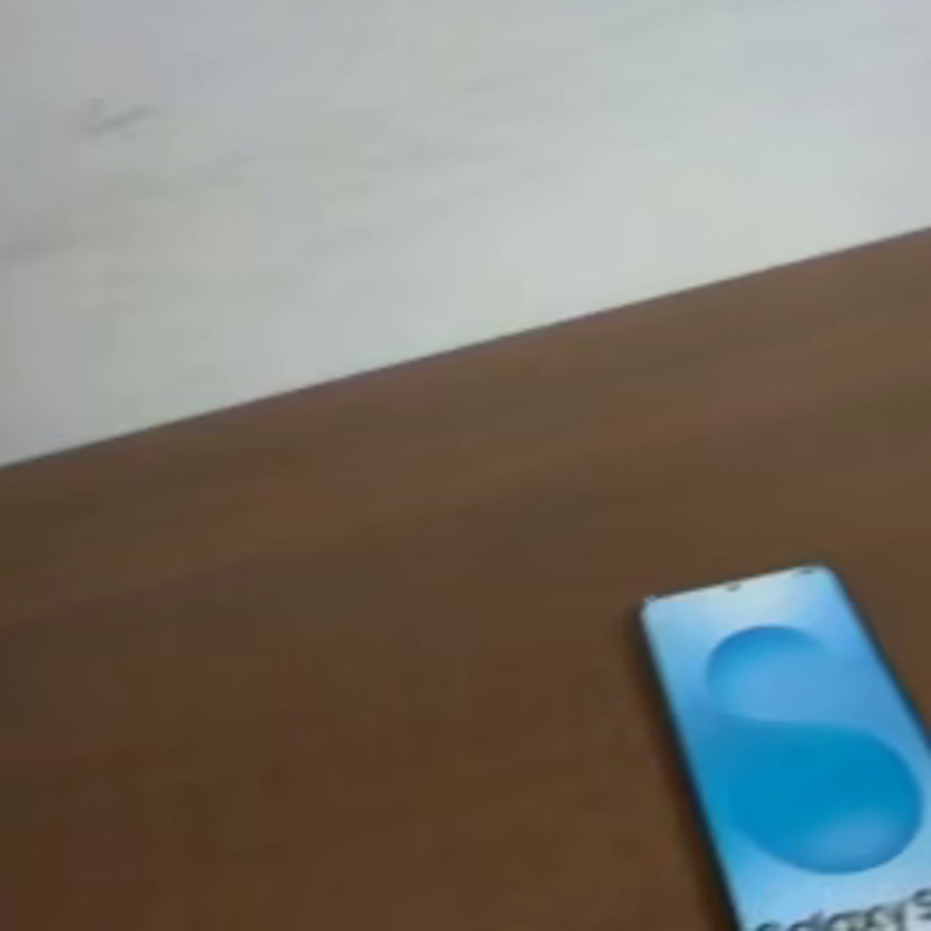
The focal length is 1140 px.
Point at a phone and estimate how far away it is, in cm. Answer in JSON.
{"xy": [869, 894], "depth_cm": 31.0}
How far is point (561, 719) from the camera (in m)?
0.397
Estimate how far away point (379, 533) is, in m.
0.514
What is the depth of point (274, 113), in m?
0.581
